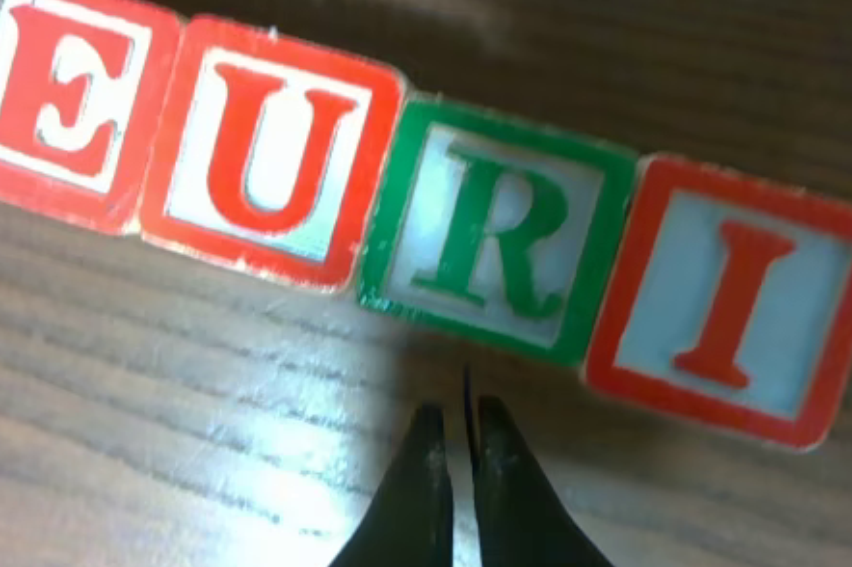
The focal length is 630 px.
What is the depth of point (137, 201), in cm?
8.2
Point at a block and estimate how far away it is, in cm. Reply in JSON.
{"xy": [498, 220], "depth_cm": 7.7}
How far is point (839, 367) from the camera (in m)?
0.073
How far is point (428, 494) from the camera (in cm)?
6.8
